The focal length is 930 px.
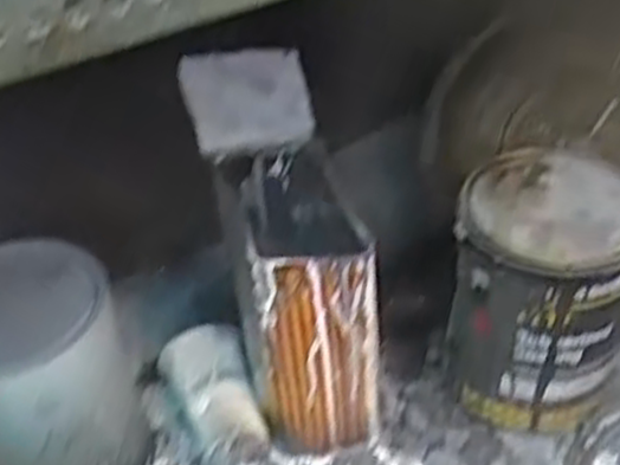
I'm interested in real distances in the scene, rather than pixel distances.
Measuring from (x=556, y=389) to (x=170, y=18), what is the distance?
0.552 metres

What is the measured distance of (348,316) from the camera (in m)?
0.745

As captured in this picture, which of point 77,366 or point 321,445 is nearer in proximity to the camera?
point 77,366

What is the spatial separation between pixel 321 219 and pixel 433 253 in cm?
21.5

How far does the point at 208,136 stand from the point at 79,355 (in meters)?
0.202

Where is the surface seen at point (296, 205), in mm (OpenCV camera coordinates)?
(-13, -26, 887)

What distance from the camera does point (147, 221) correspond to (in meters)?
0.974

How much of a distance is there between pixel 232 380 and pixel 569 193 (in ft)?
1.133

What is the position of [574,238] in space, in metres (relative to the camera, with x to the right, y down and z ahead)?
(0.216, 0.005, 0.764)

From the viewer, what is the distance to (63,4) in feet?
1.327

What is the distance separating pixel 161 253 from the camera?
0.996 metres

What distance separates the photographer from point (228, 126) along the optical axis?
0.742 meters

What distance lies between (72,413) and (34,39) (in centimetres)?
40.1

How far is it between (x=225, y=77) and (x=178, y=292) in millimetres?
388

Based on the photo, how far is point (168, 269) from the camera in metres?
1.022

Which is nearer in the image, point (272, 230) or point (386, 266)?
point (272, 230)

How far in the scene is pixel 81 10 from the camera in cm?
40.8

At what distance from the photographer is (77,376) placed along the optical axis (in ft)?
2.373

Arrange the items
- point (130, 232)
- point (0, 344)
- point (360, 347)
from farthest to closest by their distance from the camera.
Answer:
point (130, 232)
point (360, 347)
point (0, 344)

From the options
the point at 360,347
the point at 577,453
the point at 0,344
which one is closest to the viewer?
the point at 0,344

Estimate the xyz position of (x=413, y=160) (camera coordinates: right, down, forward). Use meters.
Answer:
(0.115, -0.080, 1.040)

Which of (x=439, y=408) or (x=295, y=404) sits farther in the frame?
(x=439, y=408)

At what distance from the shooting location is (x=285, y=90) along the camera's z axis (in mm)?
723
